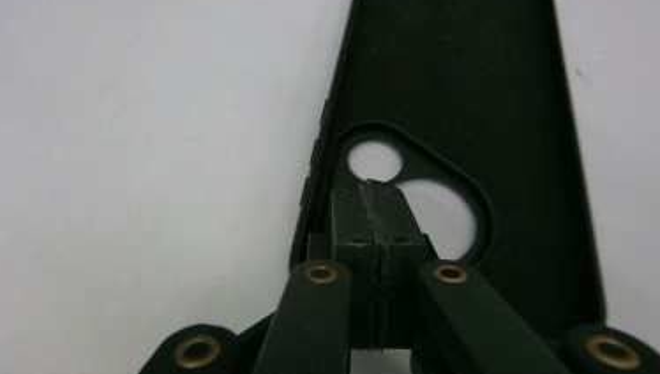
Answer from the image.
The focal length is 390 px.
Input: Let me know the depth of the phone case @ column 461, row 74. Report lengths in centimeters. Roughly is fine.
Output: Along the camera's viewing axis, the phone case @ column 461, row 74 is 14 centimeters out.
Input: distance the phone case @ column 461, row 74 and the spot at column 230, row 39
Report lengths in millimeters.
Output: In the real scene, the phone case @ column 461, row 74 and the spot at column 230, row 39 are separated by 91 millimeters, point to point.
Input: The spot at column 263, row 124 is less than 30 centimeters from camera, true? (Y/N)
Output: Y
